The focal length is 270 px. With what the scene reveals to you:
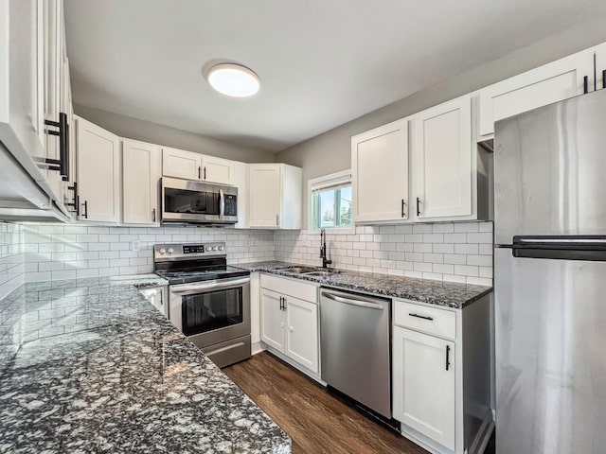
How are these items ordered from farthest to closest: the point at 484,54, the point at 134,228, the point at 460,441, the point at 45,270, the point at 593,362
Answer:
the point at 134,228, the point at 45,270, the point at 484,54, the point at 460,441, the point at 593,362

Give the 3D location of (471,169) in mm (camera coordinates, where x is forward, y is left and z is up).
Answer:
(1748, -1070, 365)

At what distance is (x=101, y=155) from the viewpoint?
2.23 meters

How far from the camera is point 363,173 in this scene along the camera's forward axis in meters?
2.39

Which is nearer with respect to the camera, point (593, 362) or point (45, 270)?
point (593, 362)

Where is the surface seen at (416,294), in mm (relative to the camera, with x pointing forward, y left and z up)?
(1720, -708, -424)

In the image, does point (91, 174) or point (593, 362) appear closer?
point (593, 362)

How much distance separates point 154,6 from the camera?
146 centimetres

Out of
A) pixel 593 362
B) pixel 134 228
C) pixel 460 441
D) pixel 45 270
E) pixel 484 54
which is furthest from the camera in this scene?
pixel 134 228

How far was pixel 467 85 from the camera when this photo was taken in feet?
6.75

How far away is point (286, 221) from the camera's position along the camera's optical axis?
3342mm

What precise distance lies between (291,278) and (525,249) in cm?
182

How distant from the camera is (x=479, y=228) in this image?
198 cm

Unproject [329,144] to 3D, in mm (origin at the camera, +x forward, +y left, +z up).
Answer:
(3201, -303, 966)

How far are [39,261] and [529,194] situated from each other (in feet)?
11.3

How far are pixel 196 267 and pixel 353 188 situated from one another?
1.93 m

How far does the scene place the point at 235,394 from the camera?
0.67 m

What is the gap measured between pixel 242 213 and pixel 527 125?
8.84 ft

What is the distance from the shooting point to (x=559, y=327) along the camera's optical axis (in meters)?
1.17

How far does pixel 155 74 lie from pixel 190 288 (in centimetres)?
174

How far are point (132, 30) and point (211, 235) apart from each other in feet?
6.97

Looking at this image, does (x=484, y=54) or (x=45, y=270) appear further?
(x=45, y=270)

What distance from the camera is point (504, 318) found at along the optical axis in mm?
1326
